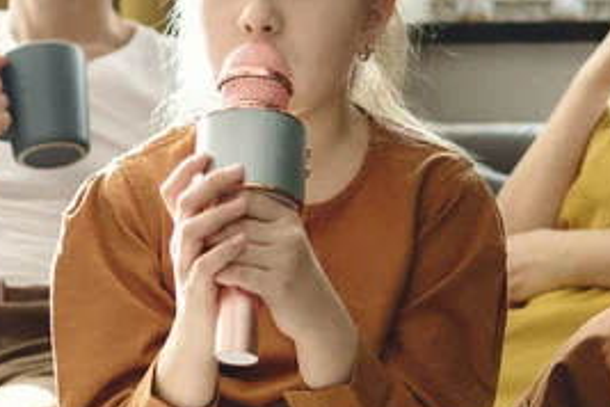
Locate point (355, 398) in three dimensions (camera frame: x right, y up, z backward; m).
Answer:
(0.04, -0.15, -1.20)

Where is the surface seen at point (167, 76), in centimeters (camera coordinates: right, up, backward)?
(-18, 17, -211)

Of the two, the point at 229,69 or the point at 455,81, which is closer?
the point at 229,69

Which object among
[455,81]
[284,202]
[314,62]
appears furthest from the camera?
[455,81]

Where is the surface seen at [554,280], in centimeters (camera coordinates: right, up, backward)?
(28, -9, -182)

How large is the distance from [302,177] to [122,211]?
317mm

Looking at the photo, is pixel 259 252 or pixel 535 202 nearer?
pixel 259 252

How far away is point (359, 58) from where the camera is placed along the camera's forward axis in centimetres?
142

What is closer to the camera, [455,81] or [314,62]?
[314,62]

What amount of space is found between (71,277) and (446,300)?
0.31 m

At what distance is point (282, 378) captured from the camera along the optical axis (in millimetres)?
1313

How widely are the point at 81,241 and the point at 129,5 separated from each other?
50.7 inches

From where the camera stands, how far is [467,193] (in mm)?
1378

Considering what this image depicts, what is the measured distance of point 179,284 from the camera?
117cm

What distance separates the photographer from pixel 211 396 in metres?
1.23

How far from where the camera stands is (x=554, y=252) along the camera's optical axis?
5.96ft

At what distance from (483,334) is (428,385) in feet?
0.23

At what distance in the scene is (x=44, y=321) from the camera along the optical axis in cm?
186

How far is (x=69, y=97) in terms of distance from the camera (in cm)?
168

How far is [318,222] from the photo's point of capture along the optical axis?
1.36m

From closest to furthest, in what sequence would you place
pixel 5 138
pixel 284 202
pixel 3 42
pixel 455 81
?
pixel 284 202 < pixel 5 138 < pixel 3 42 < pixel 455 81

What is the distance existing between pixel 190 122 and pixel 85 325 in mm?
238

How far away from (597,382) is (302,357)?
15.3 inches
